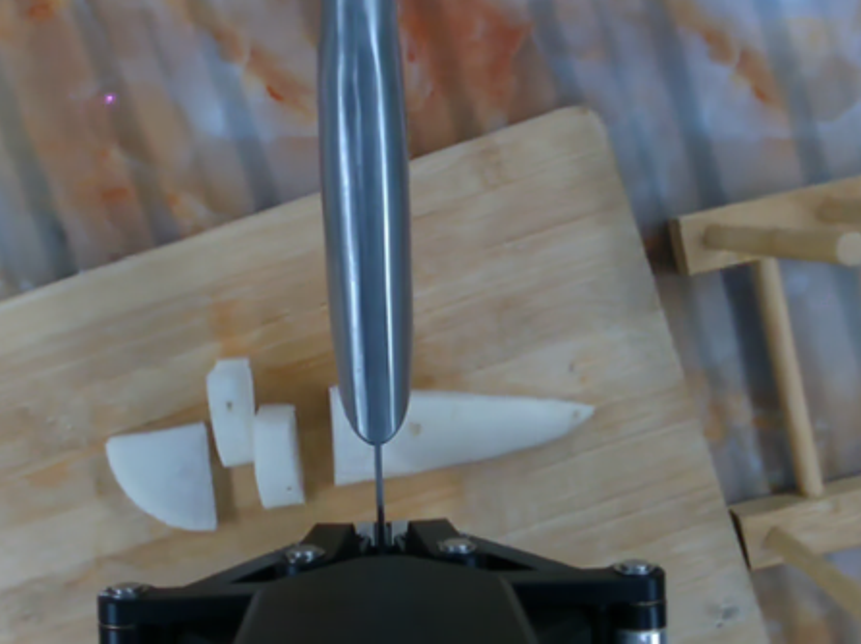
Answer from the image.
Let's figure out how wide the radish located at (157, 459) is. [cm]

3.0 cm or so.

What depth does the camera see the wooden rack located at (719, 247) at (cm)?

It's 31.5 cm away.

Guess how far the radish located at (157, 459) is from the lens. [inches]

Looks like 12.3 in.

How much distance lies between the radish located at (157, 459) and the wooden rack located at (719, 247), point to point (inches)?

Estimated: 8.3 in.

